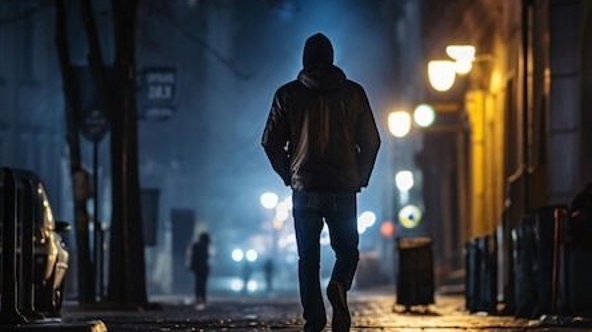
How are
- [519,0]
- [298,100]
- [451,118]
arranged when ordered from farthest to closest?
[451,118] → [519,0] → [298,100]

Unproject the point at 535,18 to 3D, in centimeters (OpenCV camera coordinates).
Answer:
(410, -254, 3370)

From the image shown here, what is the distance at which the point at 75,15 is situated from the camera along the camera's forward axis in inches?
2351

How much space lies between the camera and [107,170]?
63877 millimetres

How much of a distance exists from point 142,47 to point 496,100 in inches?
1036

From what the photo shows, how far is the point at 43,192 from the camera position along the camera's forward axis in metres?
23.0

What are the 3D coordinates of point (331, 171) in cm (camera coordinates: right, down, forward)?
(22, 3, 1245)

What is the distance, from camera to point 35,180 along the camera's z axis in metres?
22.7

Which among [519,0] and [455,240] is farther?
[455,240]

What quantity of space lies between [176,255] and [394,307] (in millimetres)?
36338

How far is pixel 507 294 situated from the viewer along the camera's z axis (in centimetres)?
2564

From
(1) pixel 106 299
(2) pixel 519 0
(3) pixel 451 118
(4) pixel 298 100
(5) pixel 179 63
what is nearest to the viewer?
(4) pixel 298 100

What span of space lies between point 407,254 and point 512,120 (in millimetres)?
11280

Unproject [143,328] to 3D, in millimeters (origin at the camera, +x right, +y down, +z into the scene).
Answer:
(-1143, 1218, 14811)

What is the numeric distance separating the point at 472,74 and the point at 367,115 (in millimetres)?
32021

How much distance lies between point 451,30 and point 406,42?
1056 inches

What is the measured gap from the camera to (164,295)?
2452 inches

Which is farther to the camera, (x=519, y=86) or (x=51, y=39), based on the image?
(x=51, y=39)

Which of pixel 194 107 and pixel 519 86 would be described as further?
pixel 194 107

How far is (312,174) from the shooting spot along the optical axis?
1245cm

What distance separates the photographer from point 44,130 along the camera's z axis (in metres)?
55.3

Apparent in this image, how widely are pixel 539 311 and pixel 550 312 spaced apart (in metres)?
0.25

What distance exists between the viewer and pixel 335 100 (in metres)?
12.6
